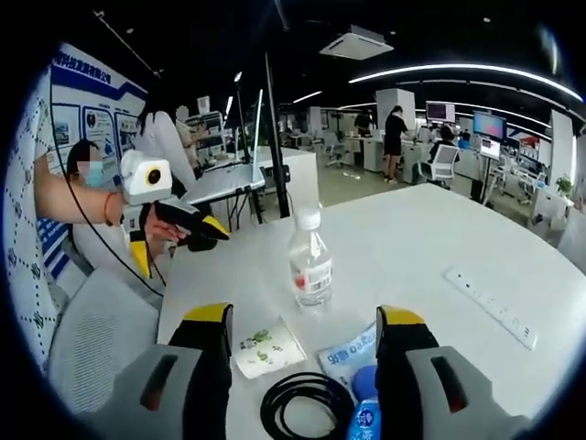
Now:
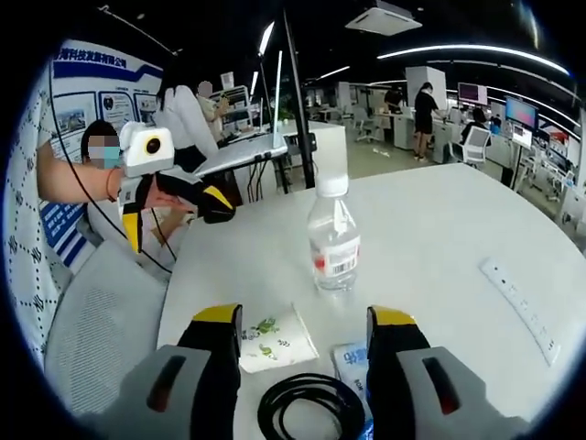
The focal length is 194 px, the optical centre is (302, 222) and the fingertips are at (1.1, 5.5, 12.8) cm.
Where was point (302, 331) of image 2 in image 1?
[292, 338]
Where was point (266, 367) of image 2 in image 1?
[264, 371]
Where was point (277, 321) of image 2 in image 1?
[270, 331]
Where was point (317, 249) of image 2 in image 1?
[297, 271]
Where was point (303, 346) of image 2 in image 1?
[294, 350]
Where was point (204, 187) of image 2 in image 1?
[202, 217]
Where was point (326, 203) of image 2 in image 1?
[303, 233]
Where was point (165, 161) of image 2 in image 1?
[164, 191]
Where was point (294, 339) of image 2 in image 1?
[285, 345]
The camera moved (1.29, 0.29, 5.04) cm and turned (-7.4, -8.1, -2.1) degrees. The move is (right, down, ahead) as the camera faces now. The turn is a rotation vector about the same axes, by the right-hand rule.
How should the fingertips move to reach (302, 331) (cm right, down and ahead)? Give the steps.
In image 1: (292, 338)
Lens distortion: too large to triangulate
Depth by eye: about 16.5 cm
Right of the camera: about 0.0 cm
Down from the camera: about 10.4 cm
From the fingertips = (right, down, depth) - fingertips = (0.0, 10.4, 16.5) - (1.1, 5.5, 12.8) = (-1.1, 4.9, 3.7) cm
Would the fingertips close on that exact spot? no
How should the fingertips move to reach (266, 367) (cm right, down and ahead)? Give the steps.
In image 1: (264, 371)
Lens distortion: too large to triangulate
Depth by eye: about 15.5 cm
Right of the camera: about -3.6 cm
Down from the camera: about 14.7 cm
From the fingertips = (right, down, depth) - fingertips = (-3.6, 14.7, 15.5) - (1.1, 5.5, 12.8) = (-4.7, 9.2, 2.7) cm
Would the fingertips close on that exact spot? no
